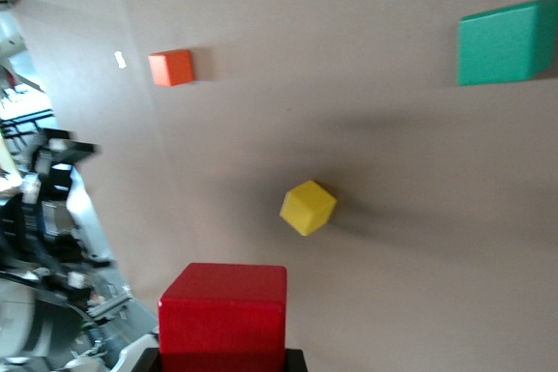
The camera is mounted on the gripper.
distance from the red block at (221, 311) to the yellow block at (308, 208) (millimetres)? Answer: It comes to 371 mm.
